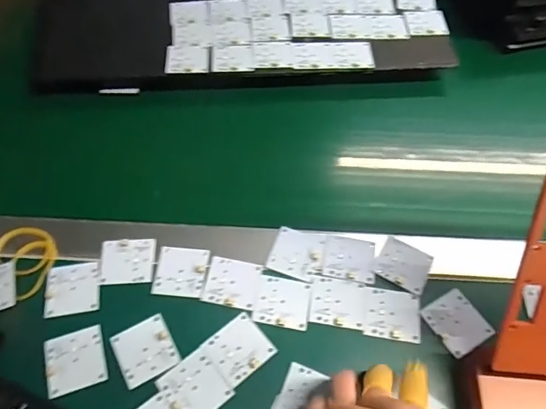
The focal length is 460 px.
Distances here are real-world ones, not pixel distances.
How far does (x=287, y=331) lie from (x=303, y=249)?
0.258ft

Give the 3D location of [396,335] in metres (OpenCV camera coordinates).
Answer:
(0.104, 0.111, 0.389)

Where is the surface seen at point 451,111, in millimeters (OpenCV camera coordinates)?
(218, -113, 565)

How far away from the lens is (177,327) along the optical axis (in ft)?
1.270

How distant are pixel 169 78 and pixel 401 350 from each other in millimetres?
375

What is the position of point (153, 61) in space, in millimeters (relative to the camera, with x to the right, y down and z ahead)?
(-138, -166, 525)

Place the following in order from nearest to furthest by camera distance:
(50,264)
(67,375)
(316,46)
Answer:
(67,375)
(50,264)
(316,46)

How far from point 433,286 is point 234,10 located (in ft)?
1.326

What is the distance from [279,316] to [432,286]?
0.142 m

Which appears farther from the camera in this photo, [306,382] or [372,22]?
[372,22]

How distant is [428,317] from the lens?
399 millimetres

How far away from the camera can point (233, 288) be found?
0.407m

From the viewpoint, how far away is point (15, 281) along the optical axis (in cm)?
39.8

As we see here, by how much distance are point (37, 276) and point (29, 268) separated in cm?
1.2

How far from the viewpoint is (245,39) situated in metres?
0.547

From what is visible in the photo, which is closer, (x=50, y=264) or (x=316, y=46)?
(x=50, y=264)

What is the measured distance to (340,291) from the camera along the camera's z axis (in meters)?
0.408

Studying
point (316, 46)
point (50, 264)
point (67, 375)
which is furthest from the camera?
point (316, 46)

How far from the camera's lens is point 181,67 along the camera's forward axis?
1.702 feet

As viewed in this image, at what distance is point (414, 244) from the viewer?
43.7cm

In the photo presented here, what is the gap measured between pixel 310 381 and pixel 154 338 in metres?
0.133

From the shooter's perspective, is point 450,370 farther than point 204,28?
No

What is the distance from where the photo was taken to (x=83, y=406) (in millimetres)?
351
